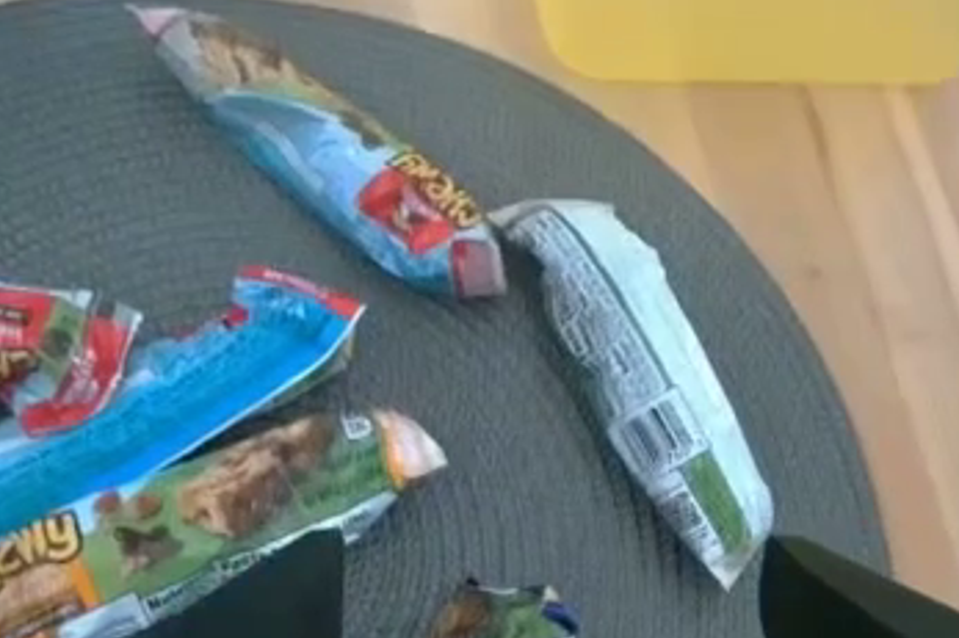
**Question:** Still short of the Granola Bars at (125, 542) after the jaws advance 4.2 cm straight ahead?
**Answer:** yep

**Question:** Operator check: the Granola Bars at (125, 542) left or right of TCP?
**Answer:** left

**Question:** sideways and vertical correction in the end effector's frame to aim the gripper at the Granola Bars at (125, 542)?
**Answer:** 8.8 cm left, 3.7 cm down

